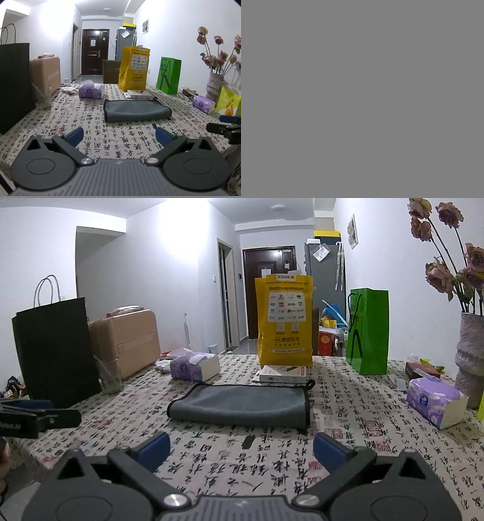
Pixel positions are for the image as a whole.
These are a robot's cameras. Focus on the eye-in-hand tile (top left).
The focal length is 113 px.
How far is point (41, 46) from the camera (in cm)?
219.1
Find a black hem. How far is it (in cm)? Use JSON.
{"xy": [105, 110], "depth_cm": 43.7}
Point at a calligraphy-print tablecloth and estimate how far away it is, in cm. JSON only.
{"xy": [96, 145], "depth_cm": 29.9}
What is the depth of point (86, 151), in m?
0.272
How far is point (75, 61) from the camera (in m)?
3.832
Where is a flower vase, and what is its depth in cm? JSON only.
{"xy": [213, 84], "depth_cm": 56.7}
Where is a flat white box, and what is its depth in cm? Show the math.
Pixel: (139, 94)
Opposite edges: (126, 94), (151, 95)
Size in pixels = sqrt((151 - 126)^2 + (95 - 94)^2) = 25 px
Physical size: about 14.8 cm
Depth = focal length * physical size / size in pixels = 113 * 14.8 / 25 = 66.9 cm
